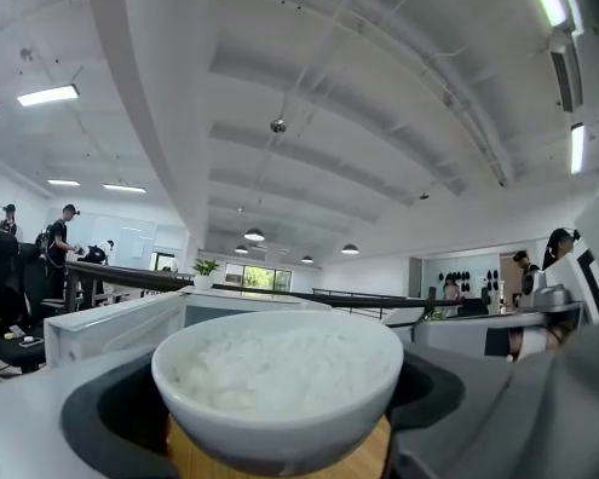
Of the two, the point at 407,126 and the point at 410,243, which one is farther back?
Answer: the point at 410,243
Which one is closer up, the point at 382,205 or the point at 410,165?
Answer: the point at 410,165
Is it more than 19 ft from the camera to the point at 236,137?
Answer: no
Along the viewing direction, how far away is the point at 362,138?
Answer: 10 ft
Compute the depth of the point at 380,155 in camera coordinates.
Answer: 11 ft
